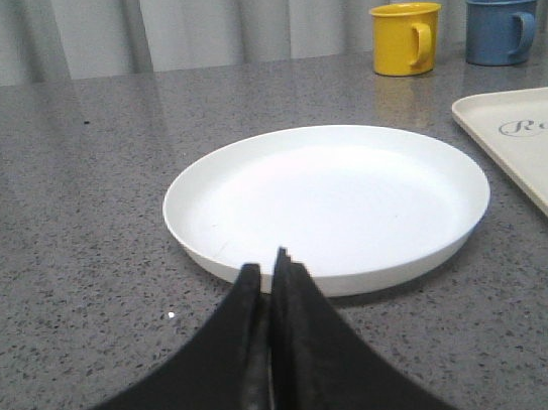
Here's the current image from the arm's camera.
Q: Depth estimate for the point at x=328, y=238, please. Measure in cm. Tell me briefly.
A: That's 27.0 centimetres.
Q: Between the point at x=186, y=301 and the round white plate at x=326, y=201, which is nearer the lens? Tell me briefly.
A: The point at x=186, y=301 is closer to the camera.
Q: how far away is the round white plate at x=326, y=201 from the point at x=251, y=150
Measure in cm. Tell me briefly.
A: ~8.4 centimetres
